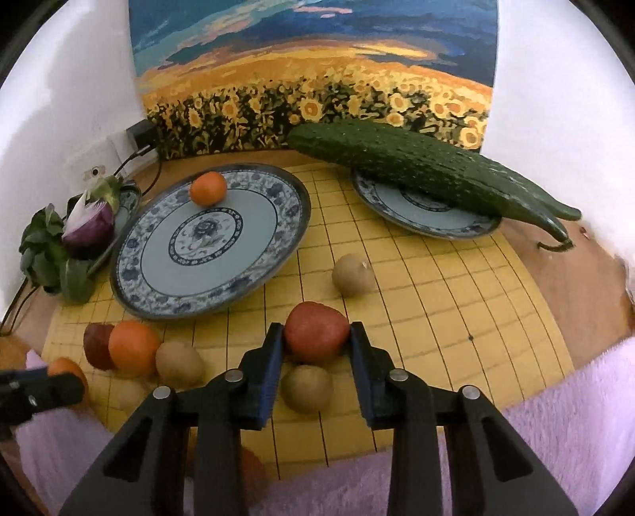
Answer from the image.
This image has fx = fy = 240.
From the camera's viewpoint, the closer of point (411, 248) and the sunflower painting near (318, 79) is point (411, 248).
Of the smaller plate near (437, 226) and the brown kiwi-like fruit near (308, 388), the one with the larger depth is the smaller plate.
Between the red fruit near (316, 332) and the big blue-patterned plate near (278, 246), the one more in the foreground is the red fruit.
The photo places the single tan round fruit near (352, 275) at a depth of 133 millimetres.
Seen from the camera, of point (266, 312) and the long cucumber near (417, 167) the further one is the long cucumber near (417, 167).
